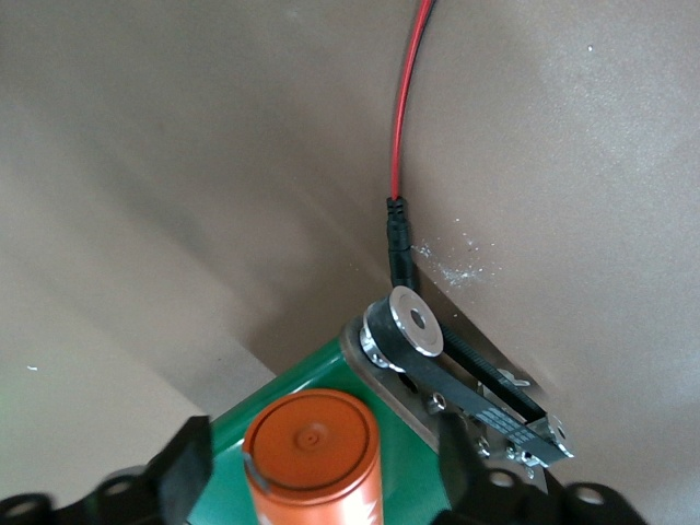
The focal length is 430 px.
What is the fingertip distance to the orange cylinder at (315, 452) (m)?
0.014 meters
